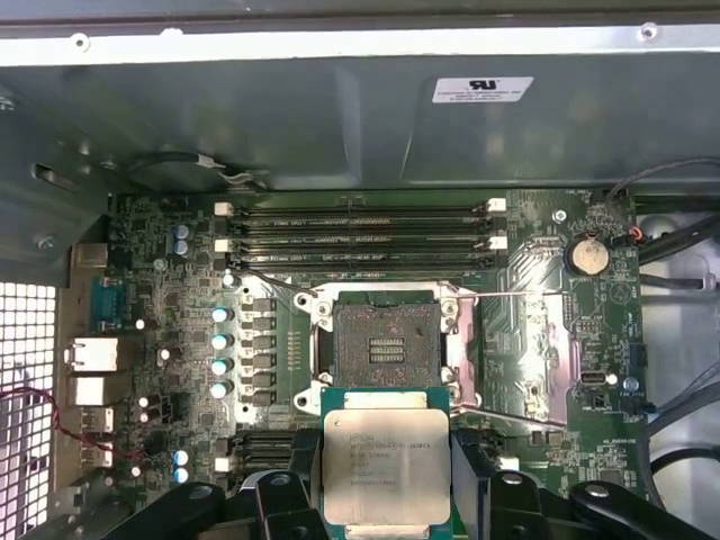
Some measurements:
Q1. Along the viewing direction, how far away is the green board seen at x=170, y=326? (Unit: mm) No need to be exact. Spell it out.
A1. two hundred fifty-three millimetres

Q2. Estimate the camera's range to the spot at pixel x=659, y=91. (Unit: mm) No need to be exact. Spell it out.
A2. one hundred forty-five millimetres

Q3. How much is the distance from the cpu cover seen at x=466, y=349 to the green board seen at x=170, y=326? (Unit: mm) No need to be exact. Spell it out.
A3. one hundred sixty-six millimetres

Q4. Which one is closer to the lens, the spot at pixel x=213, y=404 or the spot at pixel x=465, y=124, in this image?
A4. the spot at pixel x=465, y=124

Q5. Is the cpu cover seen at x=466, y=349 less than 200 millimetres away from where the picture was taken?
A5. no

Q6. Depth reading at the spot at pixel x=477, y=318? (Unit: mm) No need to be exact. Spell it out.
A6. two hundred fifty millimetres

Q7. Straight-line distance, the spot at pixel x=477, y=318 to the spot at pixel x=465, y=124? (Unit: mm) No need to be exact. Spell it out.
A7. one hundred fifteen millimetres

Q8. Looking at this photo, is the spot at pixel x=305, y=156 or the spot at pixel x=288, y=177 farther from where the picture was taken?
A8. the spot at pixel x=288, y=177

